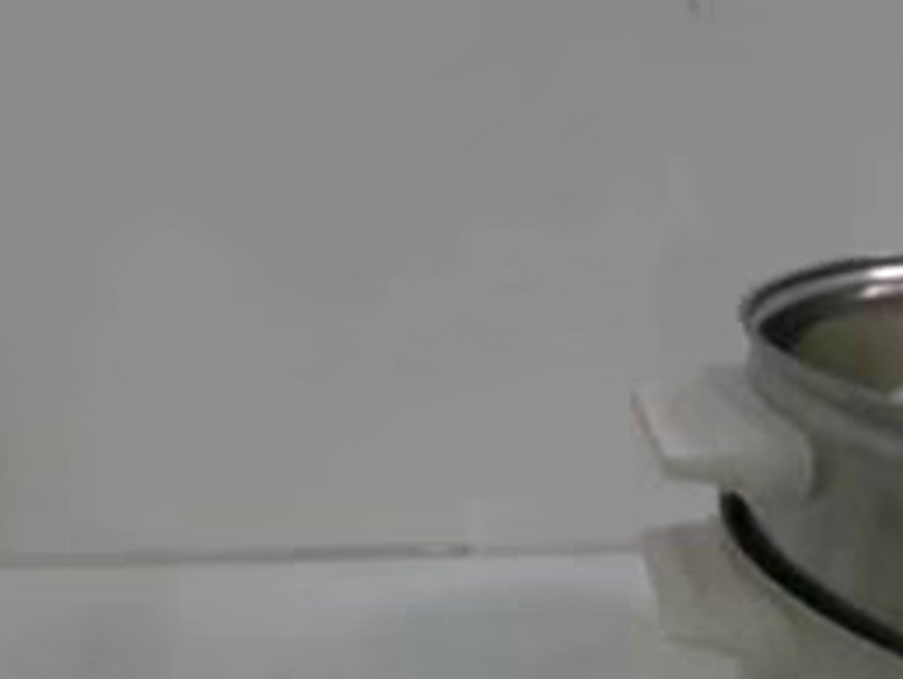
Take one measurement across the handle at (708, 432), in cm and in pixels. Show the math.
Real size ≈ 4.9 cm
Edges: (645, 432), (799, 432)
Size in the image = 799 − 645 = 154 px
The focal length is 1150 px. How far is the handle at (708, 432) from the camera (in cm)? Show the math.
Distance from the camera = focal length × real size / size in the image = 1150 × 4.9 / 154 = 36.6 cm
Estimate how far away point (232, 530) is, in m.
0.732
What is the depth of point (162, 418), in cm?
70.7
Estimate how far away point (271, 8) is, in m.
0.624
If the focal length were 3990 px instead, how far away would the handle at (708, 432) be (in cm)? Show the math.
Distance from the camera = focal length × real size / size in the image = 3990 × 4.9 / 154 = 127.0 cm
